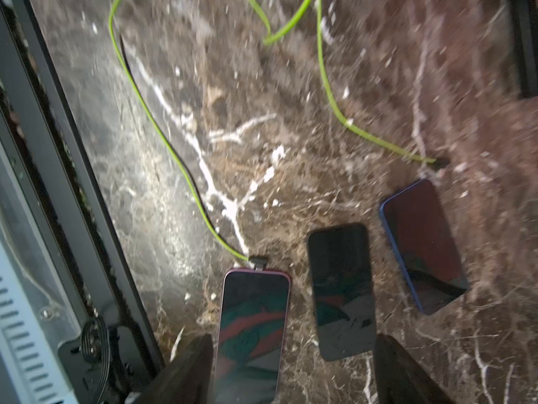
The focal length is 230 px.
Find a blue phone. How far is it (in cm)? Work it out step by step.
Position in the image: (410, 212)
Edge pixels: (403, 190), (447, 304)
Apparent size = √((447 − 403)² + (304 − 190)²) = 122 px
True size ≈ 14.6 cm
Distance from the camera = focal length × true size ÷ apparent size = 230 × 14.6 ÷ 122 = 27.5 cm
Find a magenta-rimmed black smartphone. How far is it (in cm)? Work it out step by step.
Position in the image: (255, 295)
Edge pixels: (218, 335), (283, 343)
Apparent size = √((283 − 218)² + (343 − 335)²) = 65 px
True size ≈ 7.2 cm
Distance from the camera = focal length × true size ÷ apparent size = 230 × 7.2 ÷ 65 = 25.5 cm
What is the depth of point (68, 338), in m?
0.233
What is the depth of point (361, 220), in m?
0.266
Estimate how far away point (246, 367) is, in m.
0.262
